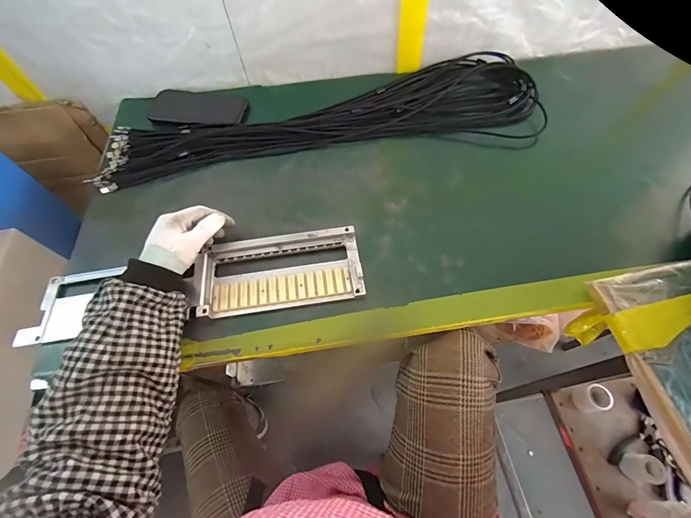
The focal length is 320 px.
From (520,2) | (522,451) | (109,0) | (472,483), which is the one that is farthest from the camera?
(522,451)

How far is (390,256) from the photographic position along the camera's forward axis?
41.3 centimetres

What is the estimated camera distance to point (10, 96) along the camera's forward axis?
0.569 meters

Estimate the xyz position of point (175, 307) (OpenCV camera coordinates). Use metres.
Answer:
(-0.190, 0.055, 0.356)

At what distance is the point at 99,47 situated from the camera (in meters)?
0.498

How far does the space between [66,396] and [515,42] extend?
800mm

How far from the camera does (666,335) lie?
326mm

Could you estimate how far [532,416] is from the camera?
91.0 centimetres

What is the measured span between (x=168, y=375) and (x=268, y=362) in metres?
0.447

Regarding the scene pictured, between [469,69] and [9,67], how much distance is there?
78.3 cm

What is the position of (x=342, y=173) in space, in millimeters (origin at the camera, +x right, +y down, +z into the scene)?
(-5, -130, 482)

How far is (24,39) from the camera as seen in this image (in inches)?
18.95

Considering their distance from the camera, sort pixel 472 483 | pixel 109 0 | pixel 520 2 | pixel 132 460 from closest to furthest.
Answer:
pixel 132 460
pixel 472 483
pixel 109 0
pixel 520 2

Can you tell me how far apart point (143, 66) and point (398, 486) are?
2.411 feet

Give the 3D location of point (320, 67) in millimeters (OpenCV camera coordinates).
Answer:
(-45, -343, 568)

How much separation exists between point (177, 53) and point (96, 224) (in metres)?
0.304

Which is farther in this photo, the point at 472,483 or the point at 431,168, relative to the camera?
the point at 431,168

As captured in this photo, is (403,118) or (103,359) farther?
(403,118)

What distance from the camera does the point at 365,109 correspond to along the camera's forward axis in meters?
0.516

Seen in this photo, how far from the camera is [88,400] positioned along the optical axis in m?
0.283

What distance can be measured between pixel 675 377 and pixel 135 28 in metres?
0.807

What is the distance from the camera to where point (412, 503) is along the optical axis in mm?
369
